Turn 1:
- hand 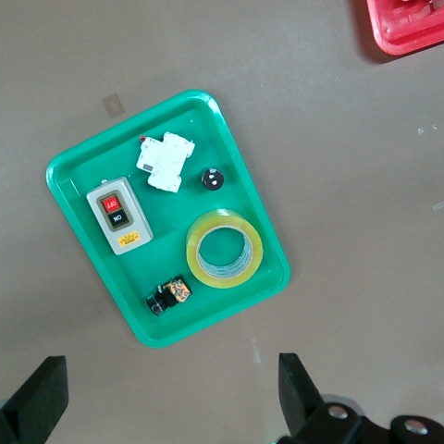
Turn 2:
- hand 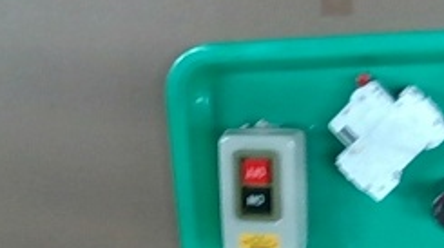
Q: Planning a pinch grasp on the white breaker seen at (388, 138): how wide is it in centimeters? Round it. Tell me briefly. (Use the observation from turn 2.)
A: 8 cm, roughly.
